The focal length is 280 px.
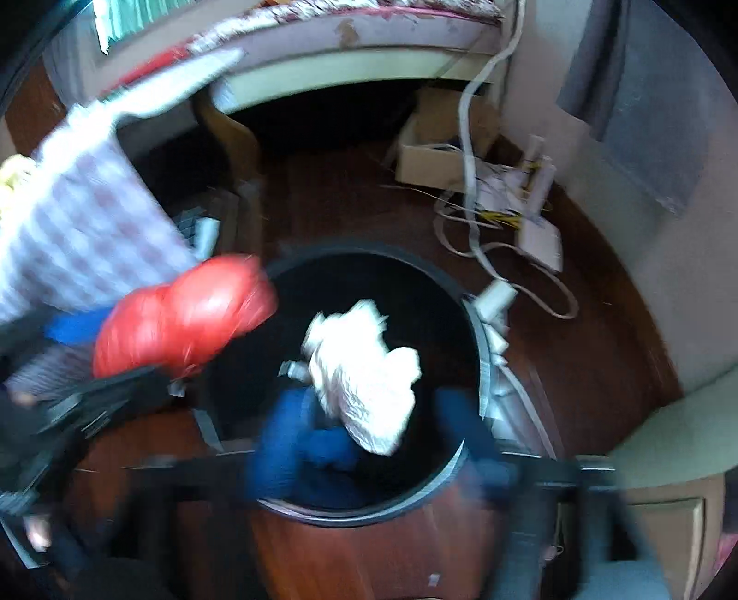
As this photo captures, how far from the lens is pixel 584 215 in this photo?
0.52m

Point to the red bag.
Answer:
(184, 318)

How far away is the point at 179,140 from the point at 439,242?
2.290ft

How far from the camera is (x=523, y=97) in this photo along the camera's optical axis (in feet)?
1.76

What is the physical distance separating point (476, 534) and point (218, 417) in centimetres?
39.5

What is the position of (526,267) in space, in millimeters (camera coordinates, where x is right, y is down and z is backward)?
(328, -107, -528)

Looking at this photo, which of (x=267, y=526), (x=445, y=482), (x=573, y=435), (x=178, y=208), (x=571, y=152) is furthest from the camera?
(x=178, y=208)

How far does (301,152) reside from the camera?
2.582 ft

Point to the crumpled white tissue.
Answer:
(369, 364)

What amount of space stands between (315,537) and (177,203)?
83.1 cm

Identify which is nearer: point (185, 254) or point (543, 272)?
point (185, 254)

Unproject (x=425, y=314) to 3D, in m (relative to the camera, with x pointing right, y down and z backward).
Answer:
(0.053, -0.004, -0.276)

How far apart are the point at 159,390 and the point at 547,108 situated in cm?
88.8

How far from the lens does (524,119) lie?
1.919 ft

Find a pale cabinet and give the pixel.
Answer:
(668,443)

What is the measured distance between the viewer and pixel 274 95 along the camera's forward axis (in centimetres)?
50.6

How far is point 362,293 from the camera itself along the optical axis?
0.31 meters

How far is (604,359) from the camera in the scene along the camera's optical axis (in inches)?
16.73

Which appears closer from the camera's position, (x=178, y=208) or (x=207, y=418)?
(x=207, y=418)

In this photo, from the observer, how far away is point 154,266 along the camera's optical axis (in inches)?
6.08
